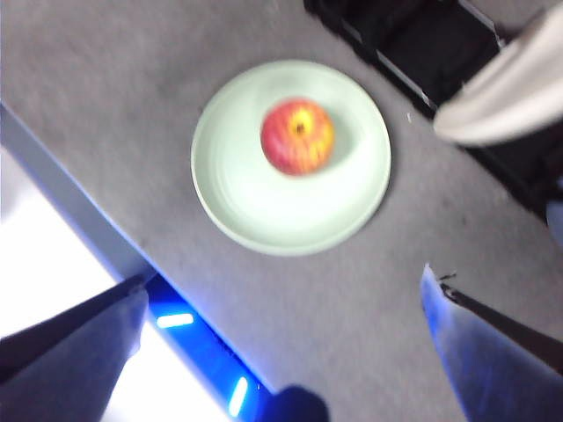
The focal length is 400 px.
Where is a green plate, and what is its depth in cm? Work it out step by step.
Location: (270, 211)
Edges: (191, 157), (390, 157)
Size in the image = 390 - 191 = 199 px
Actual size ≈ 19.9 cm
Distance = focal length × actual size / size in the image = 400 × 19.9 / 199 = 40.0 cm
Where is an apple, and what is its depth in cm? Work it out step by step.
Location: (297, 129)
Edges: (297, 98), (297, 174)
Size in the image = 174 - 98 = 76 px
Actual size ≈ 6.8 cm
Distance = focal length × actual size / size in the image = 400 × 6.8 / 76 = 35.8 cm
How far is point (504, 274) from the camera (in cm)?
38.9
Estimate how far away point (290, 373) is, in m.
0.393
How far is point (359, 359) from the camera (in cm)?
38.8
